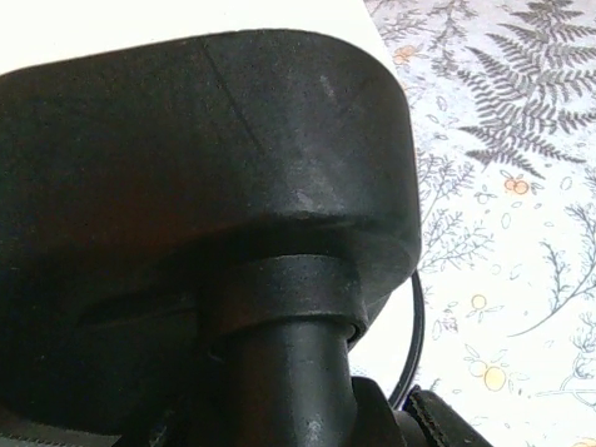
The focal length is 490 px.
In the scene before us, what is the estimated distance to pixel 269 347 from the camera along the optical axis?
2.82 inches

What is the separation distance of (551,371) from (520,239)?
0.247 ft

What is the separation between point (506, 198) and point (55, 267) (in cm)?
28.1

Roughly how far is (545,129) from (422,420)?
0.285 m

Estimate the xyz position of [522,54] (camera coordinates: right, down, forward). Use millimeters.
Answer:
(152, -114, 338)

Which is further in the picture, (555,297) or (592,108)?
(592,108)

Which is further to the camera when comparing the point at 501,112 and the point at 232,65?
the point at 501,112

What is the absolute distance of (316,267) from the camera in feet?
0.243

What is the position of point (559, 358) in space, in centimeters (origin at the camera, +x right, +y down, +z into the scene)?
(13.9, 7.2, 25.6)

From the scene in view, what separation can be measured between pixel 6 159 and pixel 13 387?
0.132 feet

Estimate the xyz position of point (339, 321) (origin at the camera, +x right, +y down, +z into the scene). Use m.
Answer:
(0.006, 0.015, 0.075)

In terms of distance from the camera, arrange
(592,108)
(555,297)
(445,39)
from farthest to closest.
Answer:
(445,39), (592,108), (555,297)

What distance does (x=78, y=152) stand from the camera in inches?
2.67

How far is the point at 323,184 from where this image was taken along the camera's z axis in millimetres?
69

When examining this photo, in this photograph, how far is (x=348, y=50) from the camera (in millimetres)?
73

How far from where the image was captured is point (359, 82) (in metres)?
0.074

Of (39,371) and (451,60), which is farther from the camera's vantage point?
(451,60)

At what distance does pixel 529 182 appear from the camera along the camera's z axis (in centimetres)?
30.0

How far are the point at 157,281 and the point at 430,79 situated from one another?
306mm

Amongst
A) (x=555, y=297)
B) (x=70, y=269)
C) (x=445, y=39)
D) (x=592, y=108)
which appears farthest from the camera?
(x=445, y=39)

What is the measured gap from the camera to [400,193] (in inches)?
2.98

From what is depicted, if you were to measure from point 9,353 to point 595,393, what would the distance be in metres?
0.272

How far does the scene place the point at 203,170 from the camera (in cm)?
6.8
